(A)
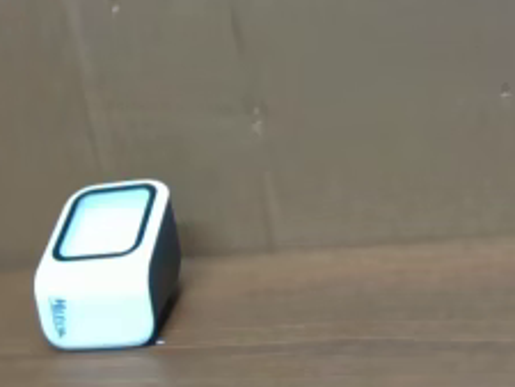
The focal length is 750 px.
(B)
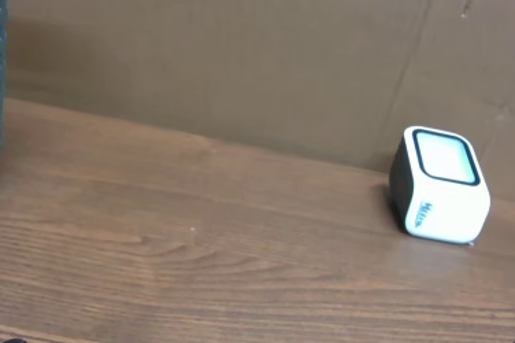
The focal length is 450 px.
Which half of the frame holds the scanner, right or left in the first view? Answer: left
